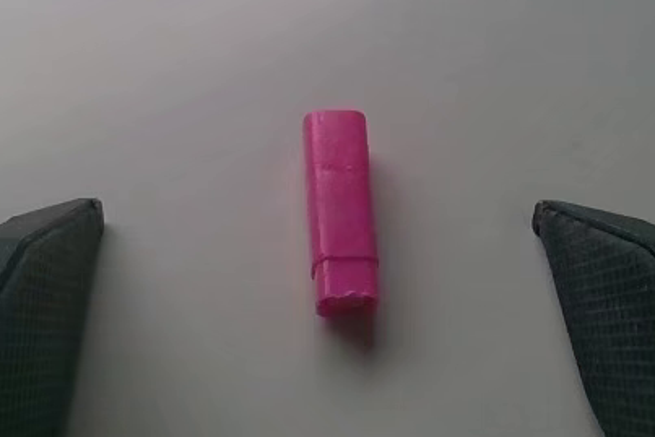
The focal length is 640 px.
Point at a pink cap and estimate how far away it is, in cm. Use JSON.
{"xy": [345, 260], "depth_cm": 9.0}
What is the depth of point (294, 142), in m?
0.114
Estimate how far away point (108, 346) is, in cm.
9.5
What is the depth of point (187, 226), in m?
0.106
